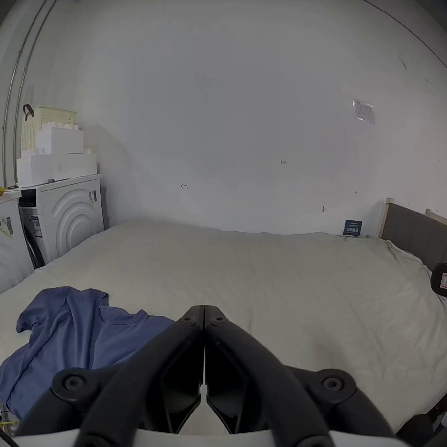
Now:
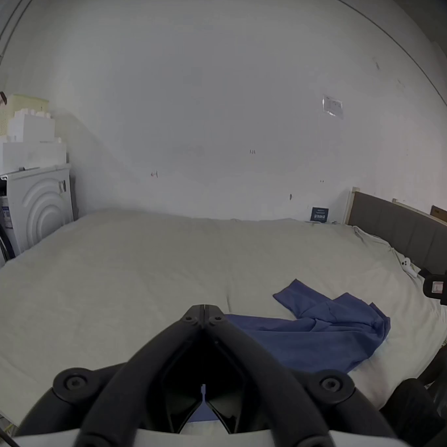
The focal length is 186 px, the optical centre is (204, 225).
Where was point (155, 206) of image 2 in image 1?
[185, 217]
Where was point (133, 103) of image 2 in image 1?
[160, 115]
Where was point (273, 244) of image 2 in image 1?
[302, 261]
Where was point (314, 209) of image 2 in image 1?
[347, 222]
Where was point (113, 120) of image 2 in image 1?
[142, 132]
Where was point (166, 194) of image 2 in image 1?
[196, 206]
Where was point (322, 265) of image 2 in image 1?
[350, 286]
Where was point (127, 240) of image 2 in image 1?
[154, 254]
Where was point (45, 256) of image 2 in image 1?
[72, 265]
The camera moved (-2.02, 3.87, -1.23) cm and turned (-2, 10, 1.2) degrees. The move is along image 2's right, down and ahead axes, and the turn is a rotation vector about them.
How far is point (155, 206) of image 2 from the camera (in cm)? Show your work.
In image 1: (185, 217)
Lens distortion: small
Corrected for the turn = (185, 217) rotated by (2, -10, -1.2) degrees = (151, 211)
Disparity in y = 211 − 206 = 5 px, too small to triangulate
Estimated depth ≈ 126.3 cm
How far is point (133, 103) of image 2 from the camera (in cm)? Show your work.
In image 1: (160, 115)
Lens distortion: too large to triangulate
Estimated depth ≈ 102.1 cm
